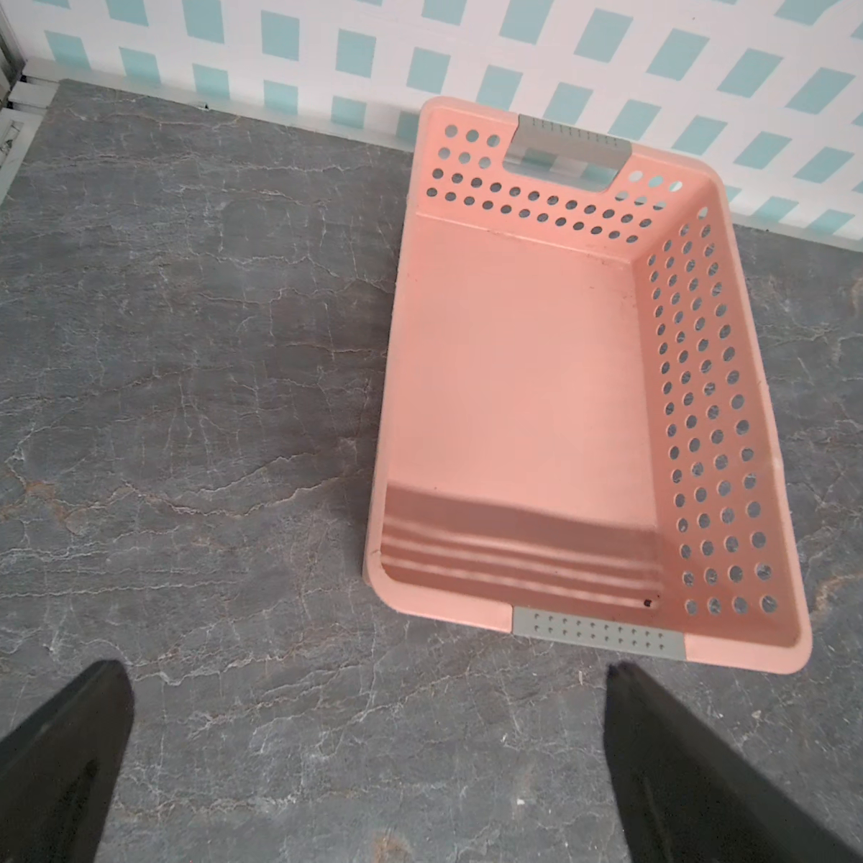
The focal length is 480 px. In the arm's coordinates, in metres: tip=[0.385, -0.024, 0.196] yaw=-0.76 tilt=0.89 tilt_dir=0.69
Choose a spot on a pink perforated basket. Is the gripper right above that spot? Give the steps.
Pink perforated basket: at (581, 510)
Spot straight below the gripper: (308, 662)
Error right in the image ~ 0.173 m
Error up in the image ~ 0.082 m
Image right, in the arm's axes = (cos(yaw), sin(yaw)) = (cos(-0.76), sin(-0.76)) = (0.725, -0.689)
Image up, in the arm's axes = (-sin(yaw), cos(yaw)) = (0.689, 0.725)
Move = error right * image right + error up * image up = 0.173 * (0.725, -0.689) + 0.082 * (0.689, 0.725) = (0.182, -0.060) m
Goal = tip + move = (0.385, -0.024) + (0.182, -0.060) = (0.567, -0.084) m
Distance to move = sqrt(0.182**2 + (-0.060)**2) = 0.192 m
Lined up (within 0.02 m)? 0.192 >= 0.02, so no
